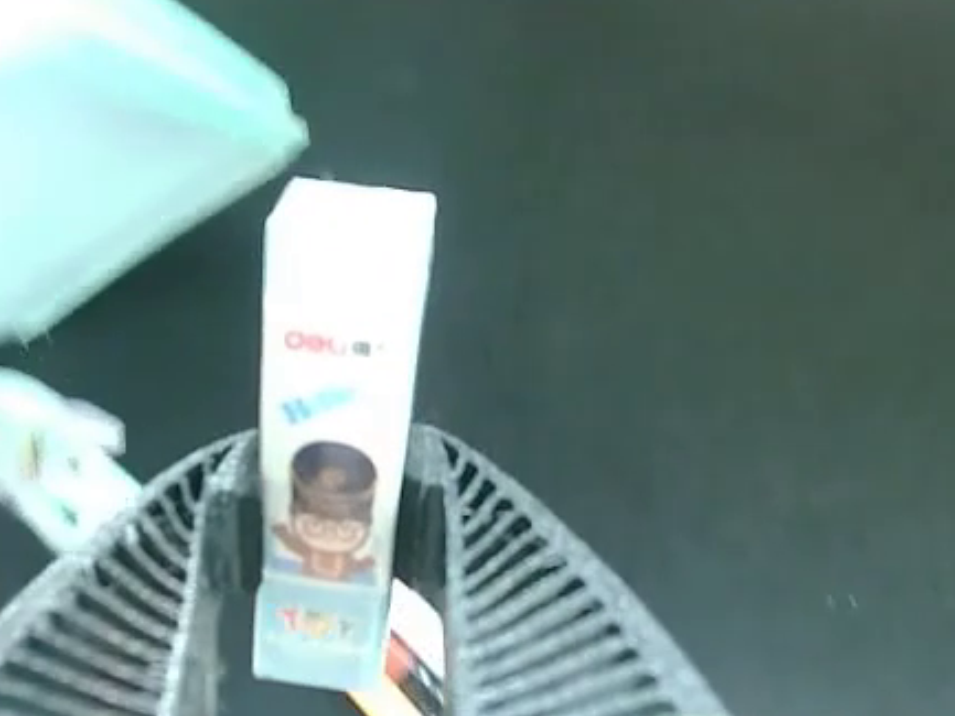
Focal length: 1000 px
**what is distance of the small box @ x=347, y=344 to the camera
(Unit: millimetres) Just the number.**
117

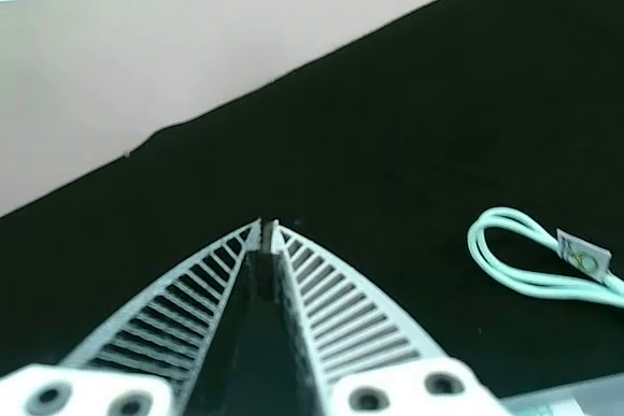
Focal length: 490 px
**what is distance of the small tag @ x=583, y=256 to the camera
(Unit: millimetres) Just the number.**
285

